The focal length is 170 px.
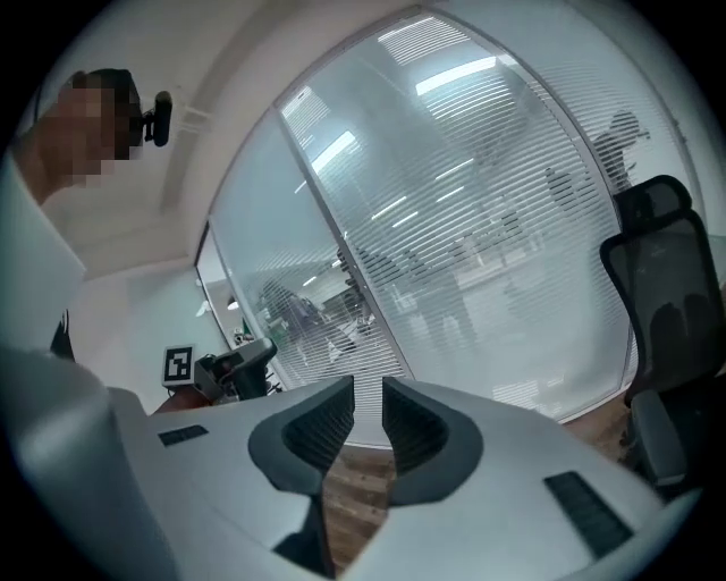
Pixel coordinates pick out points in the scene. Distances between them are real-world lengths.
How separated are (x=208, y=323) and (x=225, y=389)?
1.85 meters

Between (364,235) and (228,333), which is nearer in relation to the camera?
(364,235)

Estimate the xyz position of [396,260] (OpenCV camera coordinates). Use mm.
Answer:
(105, -112, 584)

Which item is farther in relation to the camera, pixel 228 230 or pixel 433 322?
pixel 228 230

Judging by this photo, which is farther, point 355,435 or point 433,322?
point 355,435

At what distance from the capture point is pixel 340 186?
57.9 cm

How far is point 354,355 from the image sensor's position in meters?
0.77

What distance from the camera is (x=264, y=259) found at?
0.83 metres

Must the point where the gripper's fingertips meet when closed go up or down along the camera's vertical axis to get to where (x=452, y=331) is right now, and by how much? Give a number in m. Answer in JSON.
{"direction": "down", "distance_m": 0.090}

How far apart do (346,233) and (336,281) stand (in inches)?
7.93

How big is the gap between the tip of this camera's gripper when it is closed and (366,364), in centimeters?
70.5

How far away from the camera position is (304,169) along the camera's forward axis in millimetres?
595

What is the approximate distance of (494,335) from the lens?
1.682 feet

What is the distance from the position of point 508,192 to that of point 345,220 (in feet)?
1.84

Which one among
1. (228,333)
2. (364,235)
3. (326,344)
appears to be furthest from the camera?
(228,333)

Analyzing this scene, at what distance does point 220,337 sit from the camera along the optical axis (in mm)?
1408

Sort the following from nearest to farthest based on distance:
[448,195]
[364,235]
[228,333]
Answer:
[448,195] → [364,235] → [228,333]

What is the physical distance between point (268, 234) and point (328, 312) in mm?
506

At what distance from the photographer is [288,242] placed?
0.73m

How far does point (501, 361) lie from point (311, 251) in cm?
88.2

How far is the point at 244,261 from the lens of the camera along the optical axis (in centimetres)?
91.0

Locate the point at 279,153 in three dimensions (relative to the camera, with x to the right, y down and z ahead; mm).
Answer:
(-408, -653, 621)

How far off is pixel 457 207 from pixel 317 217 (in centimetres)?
51.7

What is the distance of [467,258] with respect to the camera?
0.49m

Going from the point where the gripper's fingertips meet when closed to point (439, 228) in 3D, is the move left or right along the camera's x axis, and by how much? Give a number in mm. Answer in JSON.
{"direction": "right", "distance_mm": 241}

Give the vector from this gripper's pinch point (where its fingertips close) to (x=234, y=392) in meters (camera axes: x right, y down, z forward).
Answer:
(-0.193, 0.098, 0.092)

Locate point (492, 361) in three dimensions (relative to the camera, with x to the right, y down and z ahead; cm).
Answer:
(47.6, 26.0, 53.2)
